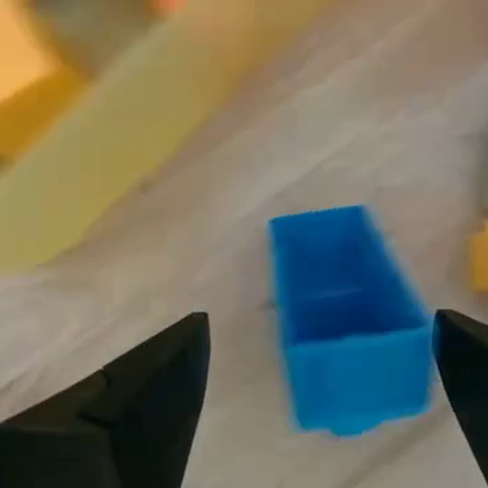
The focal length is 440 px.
(1) gap between jaw tips and the blue brick seen at (346, 315)?
1: 5.4 centimetres
2: 3.5 centimetres
3: 2.3 centimetres
4: 1.5 centimetres
Solution: 2: 3.5 centimetres
